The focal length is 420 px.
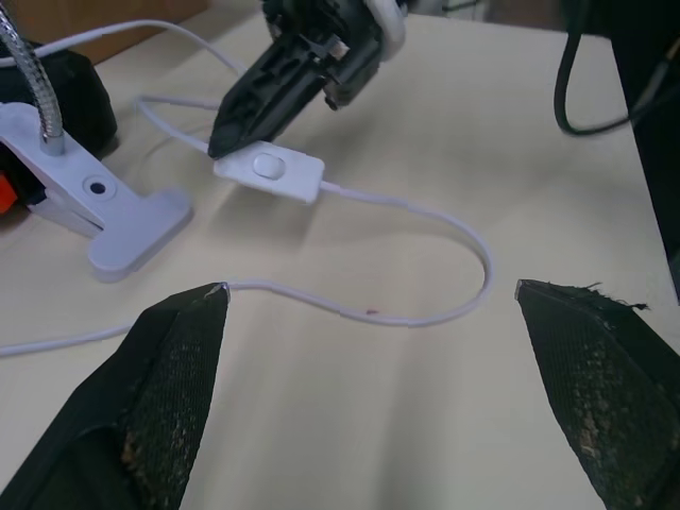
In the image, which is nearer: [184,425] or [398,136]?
[184,425]

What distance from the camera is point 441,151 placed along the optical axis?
33.2 cm

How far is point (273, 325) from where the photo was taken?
218mm

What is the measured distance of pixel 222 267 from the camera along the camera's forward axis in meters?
0.244

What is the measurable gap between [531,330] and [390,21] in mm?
169

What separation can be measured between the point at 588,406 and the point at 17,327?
252 millimetres

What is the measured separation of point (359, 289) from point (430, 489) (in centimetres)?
10.4

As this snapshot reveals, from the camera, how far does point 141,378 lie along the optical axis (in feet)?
0.202

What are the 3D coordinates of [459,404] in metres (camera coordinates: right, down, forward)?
(0.055, 0.067, 0.192)

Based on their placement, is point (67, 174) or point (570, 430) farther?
point (67, 174)

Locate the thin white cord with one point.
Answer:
(489, 262)

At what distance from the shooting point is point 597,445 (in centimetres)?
7.3

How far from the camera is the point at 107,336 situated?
0.696 ft

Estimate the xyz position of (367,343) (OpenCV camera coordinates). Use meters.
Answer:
(0.014, 0.043, 0.212)

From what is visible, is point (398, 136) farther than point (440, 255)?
Yes

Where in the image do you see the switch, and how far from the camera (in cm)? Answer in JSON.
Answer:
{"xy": [267, 170], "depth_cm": 21.5}

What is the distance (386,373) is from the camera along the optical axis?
202 millimetres

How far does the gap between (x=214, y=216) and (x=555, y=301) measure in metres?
0.228

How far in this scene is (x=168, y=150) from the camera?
31.9 cm
